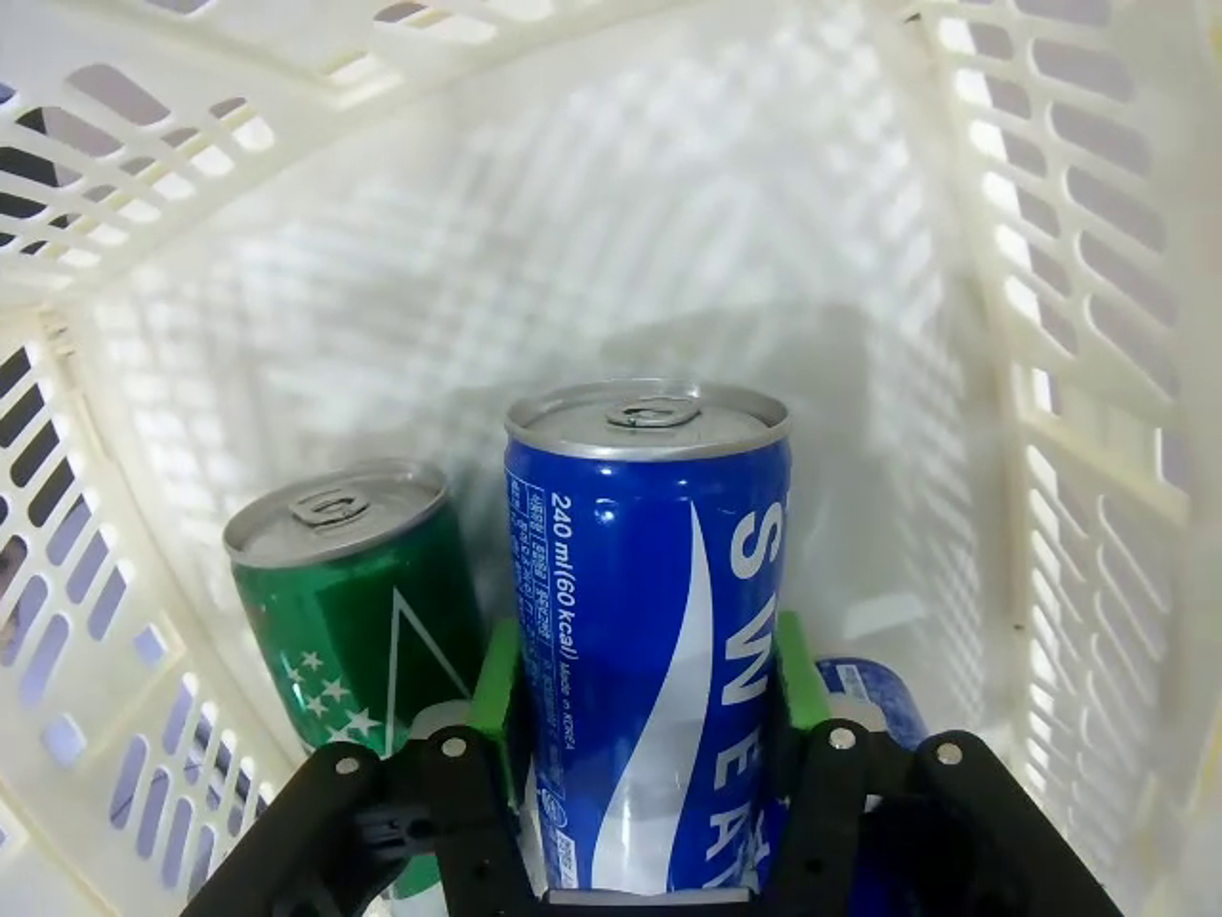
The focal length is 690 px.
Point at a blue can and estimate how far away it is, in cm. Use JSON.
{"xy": [646, 482], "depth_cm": 10.2}
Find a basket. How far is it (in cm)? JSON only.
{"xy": [312, 230], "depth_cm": 14.5}
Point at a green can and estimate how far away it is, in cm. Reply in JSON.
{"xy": [350, 562], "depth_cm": 12.6}
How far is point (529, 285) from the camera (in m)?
0.15
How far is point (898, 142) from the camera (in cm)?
13.3
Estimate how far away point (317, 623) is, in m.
0.13
